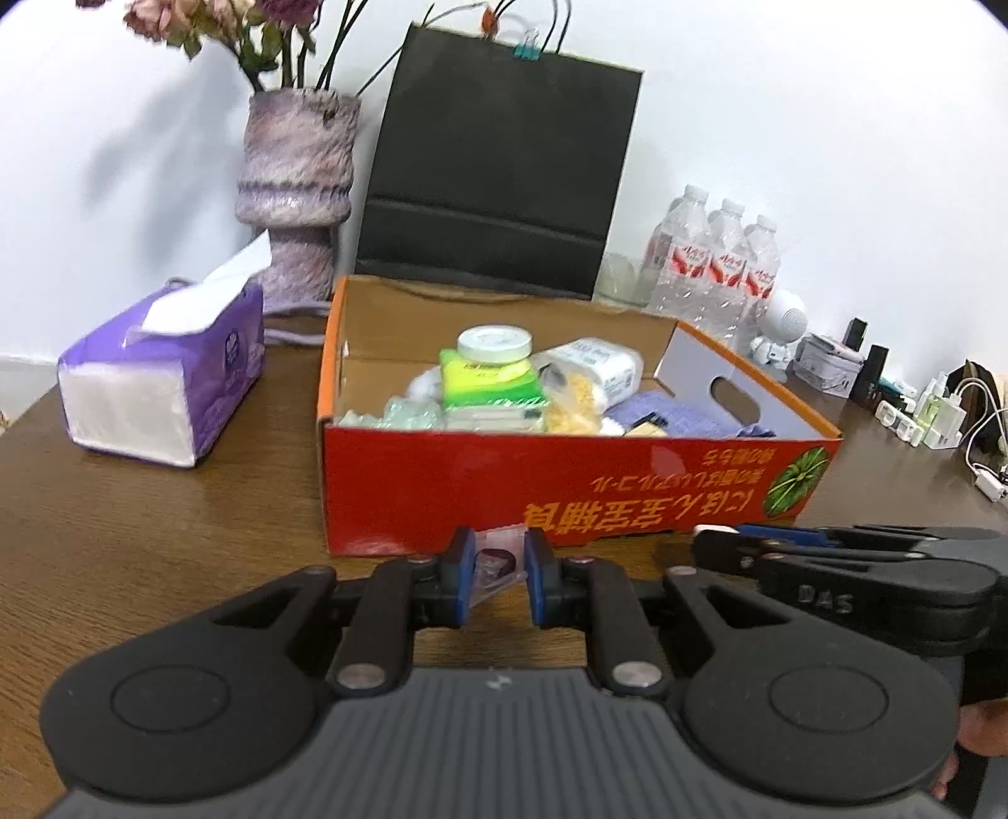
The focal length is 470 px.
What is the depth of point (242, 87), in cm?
41.4
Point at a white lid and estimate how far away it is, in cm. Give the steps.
Position in the image: (488, 342)
Endpoints: (457, 344), (531, 344)
Size in the image = 531 − 457 = 74 px
Actual size ≈ 4.0 cm
Depth = focal length × actual size ÷ size in the image = 470 × 4.0 ÷ 74 = 25.4 cm
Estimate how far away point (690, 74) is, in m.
0.463
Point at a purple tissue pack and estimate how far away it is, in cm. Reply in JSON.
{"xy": [142, 394], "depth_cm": 19.4}
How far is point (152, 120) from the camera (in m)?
0.402
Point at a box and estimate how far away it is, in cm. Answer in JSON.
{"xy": [397, 493], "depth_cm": 18.5}
